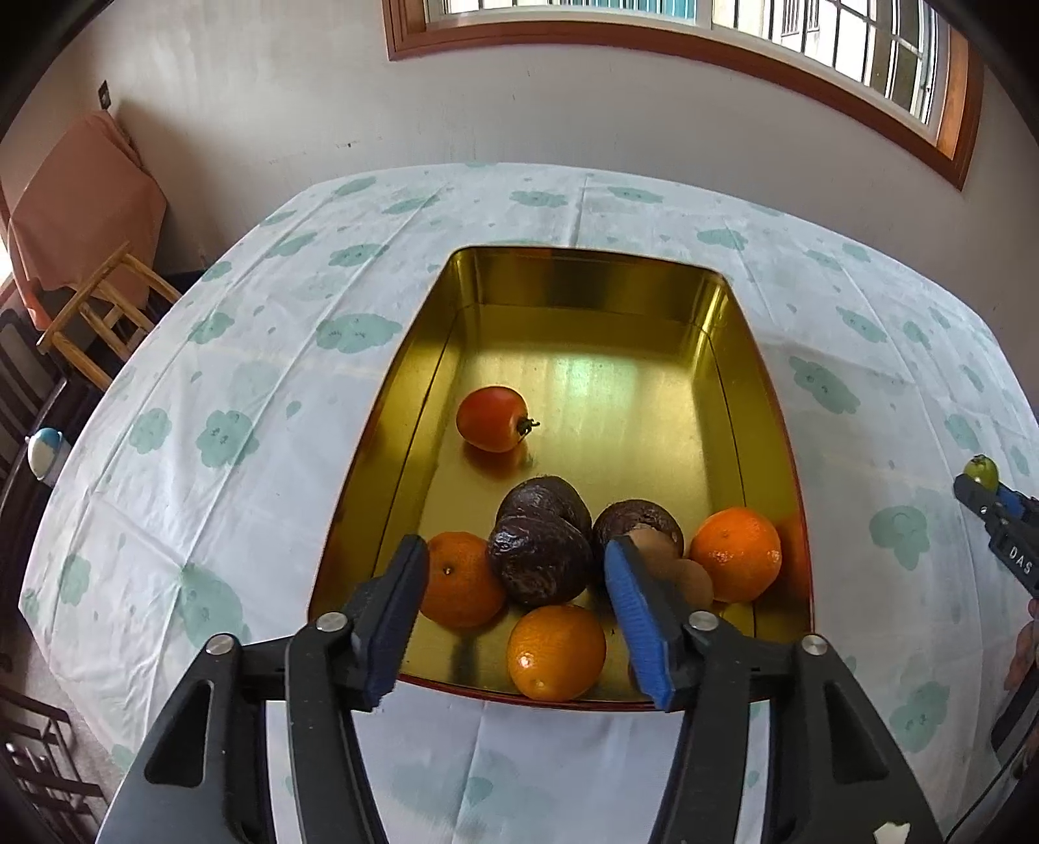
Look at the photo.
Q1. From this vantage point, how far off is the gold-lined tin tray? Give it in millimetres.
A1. 231 mm

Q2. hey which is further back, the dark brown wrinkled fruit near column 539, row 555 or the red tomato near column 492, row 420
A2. the red tomato

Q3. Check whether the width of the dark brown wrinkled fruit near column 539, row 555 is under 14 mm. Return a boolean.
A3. false

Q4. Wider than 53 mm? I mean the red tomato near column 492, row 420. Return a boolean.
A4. false

